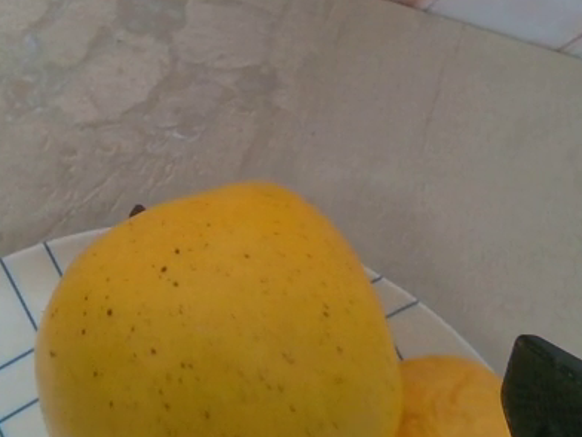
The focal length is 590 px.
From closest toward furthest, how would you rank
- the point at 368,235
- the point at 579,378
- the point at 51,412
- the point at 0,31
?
1. the point at 579,378
2. the point at 51,412
3. the point at 0,31
4. the point at 368,235

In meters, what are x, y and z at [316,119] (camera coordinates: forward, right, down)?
(0.210, 0.009, -0.036)

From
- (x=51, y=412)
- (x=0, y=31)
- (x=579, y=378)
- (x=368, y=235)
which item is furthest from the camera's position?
(x=368, y=235)

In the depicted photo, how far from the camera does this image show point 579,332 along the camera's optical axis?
232 millimetres

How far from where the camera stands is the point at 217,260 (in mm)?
109

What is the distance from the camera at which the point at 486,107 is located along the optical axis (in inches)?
9.40

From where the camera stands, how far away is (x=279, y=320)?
0.106m

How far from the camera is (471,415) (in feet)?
0.459

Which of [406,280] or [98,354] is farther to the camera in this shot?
[406,280]

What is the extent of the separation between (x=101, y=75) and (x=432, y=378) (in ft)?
0.437

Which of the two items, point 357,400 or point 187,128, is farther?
point 187,128

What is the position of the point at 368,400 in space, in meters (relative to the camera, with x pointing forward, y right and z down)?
(0.113, 0.014, 0.033)

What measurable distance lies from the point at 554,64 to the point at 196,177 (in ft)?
0.540

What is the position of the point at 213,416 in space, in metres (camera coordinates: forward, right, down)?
(0.100, -0.013, 0.033)

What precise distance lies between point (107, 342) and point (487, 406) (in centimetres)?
8.8

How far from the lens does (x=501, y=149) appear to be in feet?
0.777

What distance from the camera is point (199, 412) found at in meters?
0.100

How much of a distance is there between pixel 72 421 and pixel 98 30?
0.434 feet

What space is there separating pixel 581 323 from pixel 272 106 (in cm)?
13.9

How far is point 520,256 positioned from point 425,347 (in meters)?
0.060

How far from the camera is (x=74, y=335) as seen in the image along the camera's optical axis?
10.6 cm

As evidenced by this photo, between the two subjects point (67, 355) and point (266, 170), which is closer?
point (67, 355)

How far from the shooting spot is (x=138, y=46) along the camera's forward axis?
0.628ft
